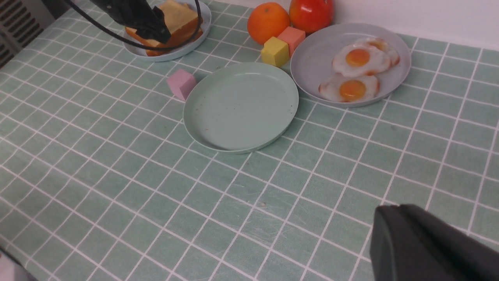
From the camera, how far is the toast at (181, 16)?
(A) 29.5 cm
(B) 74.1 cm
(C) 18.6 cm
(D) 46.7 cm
B
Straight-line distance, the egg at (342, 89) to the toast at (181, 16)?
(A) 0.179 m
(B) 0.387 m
B
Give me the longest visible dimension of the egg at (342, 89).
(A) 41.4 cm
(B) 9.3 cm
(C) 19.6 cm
B
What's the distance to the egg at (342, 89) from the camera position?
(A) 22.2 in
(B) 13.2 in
A
